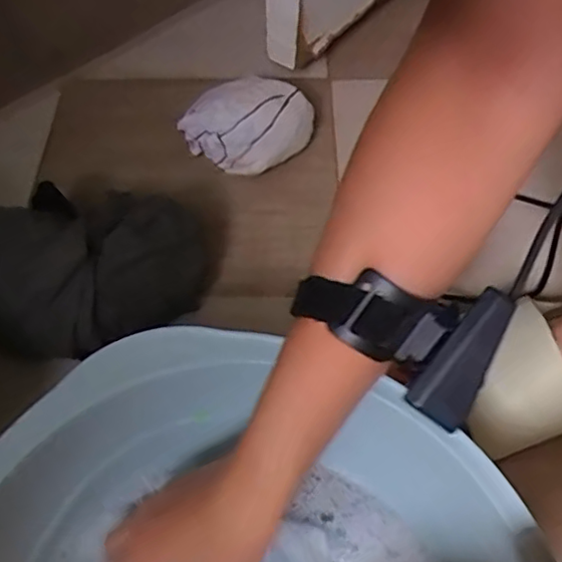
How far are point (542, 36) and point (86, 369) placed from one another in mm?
280

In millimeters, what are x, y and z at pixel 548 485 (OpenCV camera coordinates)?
(188, 144, 444)

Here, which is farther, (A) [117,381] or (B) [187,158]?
(B) [187,158]

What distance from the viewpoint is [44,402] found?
1.129ft

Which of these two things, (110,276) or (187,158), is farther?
(187,158)

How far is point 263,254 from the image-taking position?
1.830 feet

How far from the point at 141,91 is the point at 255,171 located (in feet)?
0.63

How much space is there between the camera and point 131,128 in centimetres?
66.1

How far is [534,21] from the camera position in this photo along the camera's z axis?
0.24 meters

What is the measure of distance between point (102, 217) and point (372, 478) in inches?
10.33

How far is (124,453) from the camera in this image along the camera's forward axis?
385mm

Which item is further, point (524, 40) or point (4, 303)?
point (4, 303)

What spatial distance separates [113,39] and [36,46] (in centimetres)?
10.7

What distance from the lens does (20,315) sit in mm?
438

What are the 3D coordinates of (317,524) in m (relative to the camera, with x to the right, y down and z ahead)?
(0.023, 0.152, 0.389)

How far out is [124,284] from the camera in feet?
1.47

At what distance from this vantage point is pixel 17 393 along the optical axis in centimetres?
49.3

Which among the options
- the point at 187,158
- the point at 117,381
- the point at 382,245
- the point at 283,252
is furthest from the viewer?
the point at 187,158

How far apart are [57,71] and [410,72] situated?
569 millimetres

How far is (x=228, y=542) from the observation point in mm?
314

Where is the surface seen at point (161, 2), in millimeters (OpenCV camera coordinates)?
(-145, -336, 744)

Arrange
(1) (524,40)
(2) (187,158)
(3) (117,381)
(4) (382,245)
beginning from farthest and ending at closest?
(2) (187,158)
(3) (117,381)
(4) (382,245)
(1) (524,40)

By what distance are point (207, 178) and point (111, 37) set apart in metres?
0.25
